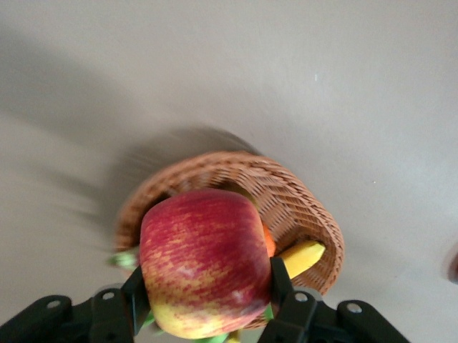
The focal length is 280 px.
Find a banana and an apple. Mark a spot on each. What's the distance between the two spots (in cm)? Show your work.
Banana: at (301, 256), depth ≈ 39.3 cm
Apple: at (205, 264), depth ≈ 11.5 cm
Offset in the image plane ≈ 13.6 cm
Depth offset = 39.3 - 11.5 = 27.8 cm
Distance = √(offset in the image plane² + depth offset²) = √(13.6² + 27.8²) = 30.9 cm
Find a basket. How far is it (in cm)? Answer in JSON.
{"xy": [296, 218], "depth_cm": 41.0}
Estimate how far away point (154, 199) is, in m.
0.29
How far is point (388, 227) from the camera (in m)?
0.49
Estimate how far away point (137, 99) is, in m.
0.29
